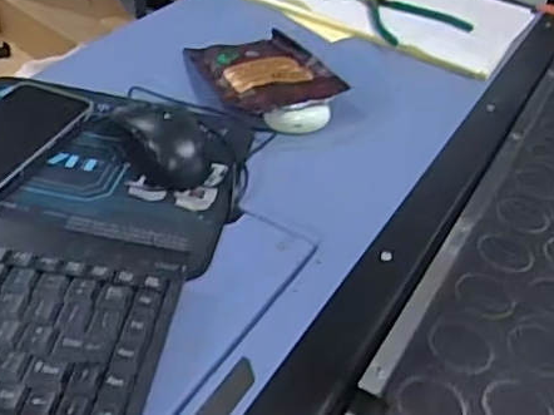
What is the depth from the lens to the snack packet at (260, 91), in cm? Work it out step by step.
Edges: (184, 51), (348, 89)
Actual span across the line of sight ≈ 17.5 cm
Apparent span = √((348 - 184)² + (89 - 51)²) = 168 px
Focal length ≈ 700 px
Distance from the camera = focal length × actual span / apparent span = 700 × 17.5 / 168 = 72.9 cm
